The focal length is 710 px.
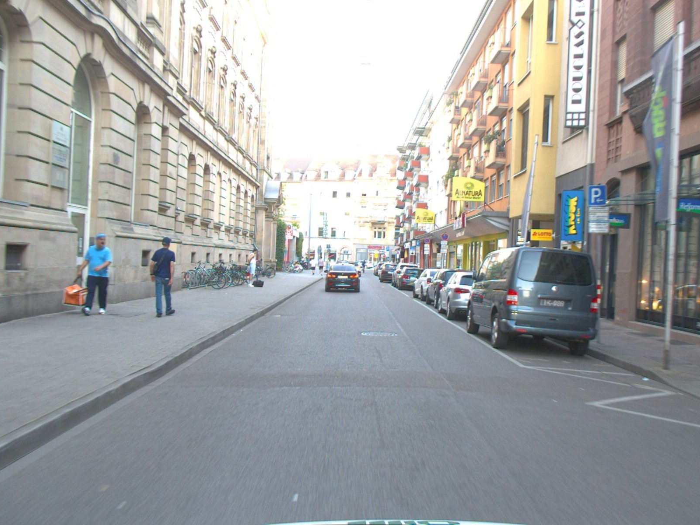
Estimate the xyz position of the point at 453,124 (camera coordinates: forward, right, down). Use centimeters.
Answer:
(5600, 821, -1048)

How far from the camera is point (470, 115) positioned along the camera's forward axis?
44151 millimetres

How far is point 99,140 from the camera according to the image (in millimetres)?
19110

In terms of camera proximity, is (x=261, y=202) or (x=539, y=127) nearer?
(x=539, y=127)

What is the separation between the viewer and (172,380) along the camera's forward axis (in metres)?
9.32

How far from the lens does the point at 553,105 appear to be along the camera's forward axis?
27426 mm

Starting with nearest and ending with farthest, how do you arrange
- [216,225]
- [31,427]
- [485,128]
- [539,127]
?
[31,427] < [539,127] < [216,225] < [485,128]

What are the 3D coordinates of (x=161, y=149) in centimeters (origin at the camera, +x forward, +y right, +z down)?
(2396, -637, -364)

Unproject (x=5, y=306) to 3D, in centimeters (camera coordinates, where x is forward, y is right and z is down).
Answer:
(1300, -627, 76)

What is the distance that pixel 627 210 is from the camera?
1911 cm

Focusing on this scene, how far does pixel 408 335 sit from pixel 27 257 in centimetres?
786

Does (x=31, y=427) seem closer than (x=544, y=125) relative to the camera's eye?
Yes

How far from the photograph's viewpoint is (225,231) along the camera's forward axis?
41.7 meters

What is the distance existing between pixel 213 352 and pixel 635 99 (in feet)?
41.4

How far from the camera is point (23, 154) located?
14.4 meters

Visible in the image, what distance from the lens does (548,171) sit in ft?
89.3

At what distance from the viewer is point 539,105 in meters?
27.2

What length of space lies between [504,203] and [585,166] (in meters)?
12.8

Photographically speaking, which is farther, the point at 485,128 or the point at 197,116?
the point at 485,128

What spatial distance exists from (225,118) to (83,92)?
22026 millimetres

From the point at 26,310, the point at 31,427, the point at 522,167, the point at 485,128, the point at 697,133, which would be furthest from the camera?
the point at 485,128

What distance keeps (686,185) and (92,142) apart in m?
14.6

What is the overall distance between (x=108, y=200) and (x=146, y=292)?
12.0 ft
